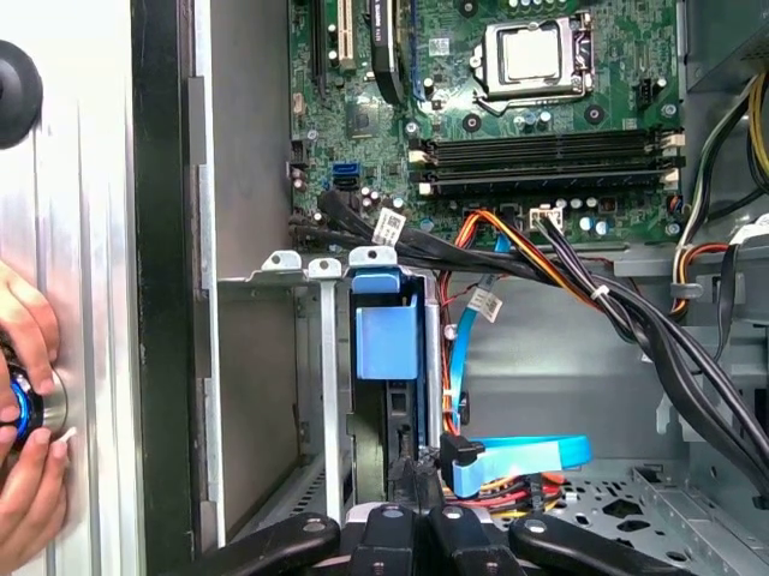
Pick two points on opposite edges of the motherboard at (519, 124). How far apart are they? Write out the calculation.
Physical size: about 24.5 cm
Opposite edges: (292, 124), (681, 124)
Apparent size = 681 - 292 = 389 px
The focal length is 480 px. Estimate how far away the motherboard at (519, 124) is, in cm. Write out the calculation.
Distance = focal length * physical size / apparent size = 480 * 24.5 / 389 = 30.2 cm
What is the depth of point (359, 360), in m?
0.17
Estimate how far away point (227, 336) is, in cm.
22.8
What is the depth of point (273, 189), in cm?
28.5
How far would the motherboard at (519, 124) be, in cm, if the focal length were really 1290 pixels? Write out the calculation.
Distance = focal length * physical size / apparent size = 1290 * 24.5 / 389 = 81.2 cm
